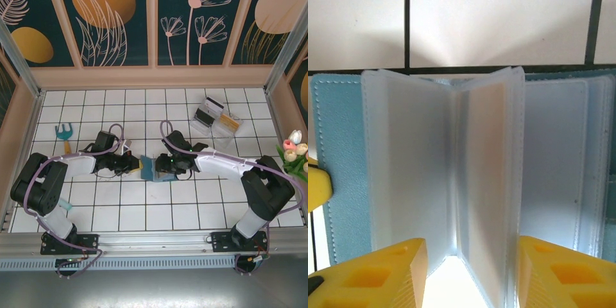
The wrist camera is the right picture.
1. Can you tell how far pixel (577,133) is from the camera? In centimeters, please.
10.6 cm
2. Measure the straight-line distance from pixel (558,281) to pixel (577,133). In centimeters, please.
6.6 cm
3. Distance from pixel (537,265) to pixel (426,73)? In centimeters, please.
12.0 cm
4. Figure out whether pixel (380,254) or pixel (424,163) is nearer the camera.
pixel (380,254)
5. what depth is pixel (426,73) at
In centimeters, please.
14.9 cm
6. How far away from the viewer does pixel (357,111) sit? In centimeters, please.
12.0 cm
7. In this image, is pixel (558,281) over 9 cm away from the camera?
nope
